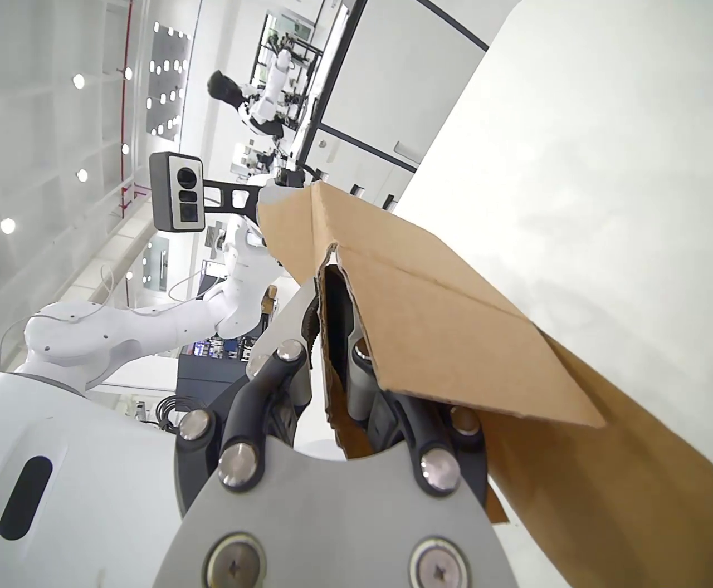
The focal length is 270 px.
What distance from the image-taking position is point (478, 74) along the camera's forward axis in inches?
18.45

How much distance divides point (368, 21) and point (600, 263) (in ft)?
2.399

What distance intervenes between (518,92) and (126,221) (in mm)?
8106

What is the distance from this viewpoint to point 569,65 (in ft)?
1.017

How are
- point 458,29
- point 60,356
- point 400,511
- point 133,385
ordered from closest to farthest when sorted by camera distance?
point 400,511, point 60,356, point 458,29, point 133,385

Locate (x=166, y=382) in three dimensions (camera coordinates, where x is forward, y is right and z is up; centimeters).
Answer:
(446.8, -301.4, -158.6)

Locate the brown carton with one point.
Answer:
[446,333]

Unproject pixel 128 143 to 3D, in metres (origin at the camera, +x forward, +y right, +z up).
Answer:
(5.967, -5.043, 3.400)

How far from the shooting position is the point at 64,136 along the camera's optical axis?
4.374 meters

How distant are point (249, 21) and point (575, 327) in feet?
24.759

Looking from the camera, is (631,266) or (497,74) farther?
(497,74)

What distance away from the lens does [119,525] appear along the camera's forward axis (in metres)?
0.241

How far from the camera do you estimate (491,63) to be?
0.443 m

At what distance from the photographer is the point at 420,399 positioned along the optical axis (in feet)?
0.231

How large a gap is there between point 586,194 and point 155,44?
7.970 meters

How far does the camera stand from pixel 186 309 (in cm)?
48.9

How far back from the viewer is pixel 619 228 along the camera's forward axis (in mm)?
239

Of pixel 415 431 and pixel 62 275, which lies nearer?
pixel 415 431
